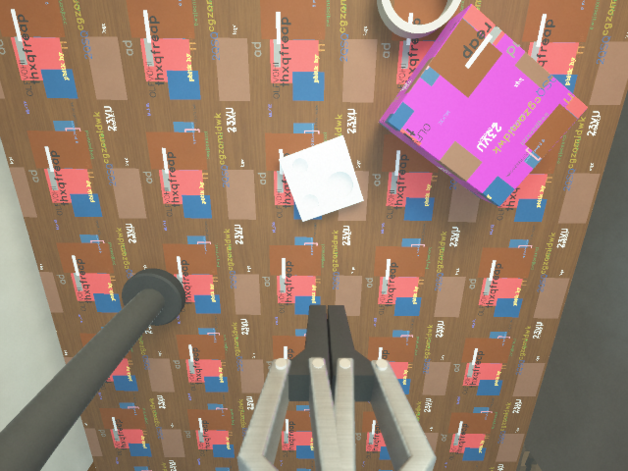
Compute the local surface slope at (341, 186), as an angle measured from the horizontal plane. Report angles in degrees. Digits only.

0

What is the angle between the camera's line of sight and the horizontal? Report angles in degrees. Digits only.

71

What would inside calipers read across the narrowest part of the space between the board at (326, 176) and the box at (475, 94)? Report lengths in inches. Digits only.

1.9

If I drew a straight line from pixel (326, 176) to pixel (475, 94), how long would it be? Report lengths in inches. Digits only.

7.7

